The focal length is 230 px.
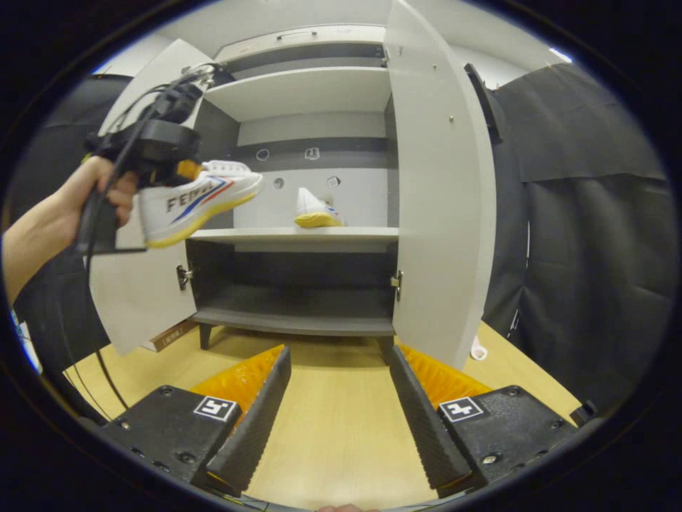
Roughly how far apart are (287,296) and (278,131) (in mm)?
593

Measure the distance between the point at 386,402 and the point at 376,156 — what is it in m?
0.71

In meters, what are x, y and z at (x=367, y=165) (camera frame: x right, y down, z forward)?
(0.080, -0.309, 0.634)

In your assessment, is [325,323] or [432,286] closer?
[432,286]

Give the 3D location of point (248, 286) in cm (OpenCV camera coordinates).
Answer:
(-28.0, 10.5, 64.4)

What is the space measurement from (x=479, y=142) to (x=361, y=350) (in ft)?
1.75

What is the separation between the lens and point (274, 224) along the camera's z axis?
682mm

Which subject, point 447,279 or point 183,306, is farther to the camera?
point 183,306

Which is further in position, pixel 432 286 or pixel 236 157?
pixel 236 157

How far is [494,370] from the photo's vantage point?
378 mm

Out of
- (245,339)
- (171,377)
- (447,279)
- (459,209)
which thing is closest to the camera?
(459,209)

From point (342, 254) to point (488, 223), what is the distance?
54.4 centimetres

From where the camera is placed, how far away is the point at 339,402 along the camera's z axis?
0.33m

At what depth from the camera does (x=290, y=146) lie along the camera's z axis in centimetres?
63.8

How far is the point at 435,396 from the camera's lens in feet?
0.26

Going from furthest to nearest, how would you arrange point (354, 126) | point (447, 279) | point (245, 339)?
point (354, 126) → point (245, 339) → point (447, 279)

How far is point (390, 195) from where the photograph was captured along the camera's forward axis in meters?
0.60

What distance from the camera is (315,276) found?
696 millimetres

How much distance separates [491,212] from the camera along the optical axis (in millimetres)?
147

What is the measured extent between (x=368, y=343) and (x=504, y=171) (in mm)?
1055

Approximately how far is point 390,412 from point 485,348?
13.91 inches

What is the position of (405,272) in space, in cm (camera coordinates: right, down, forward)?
(10.3, 2.9, 35.4)

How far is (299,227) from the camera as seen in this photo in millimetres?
404
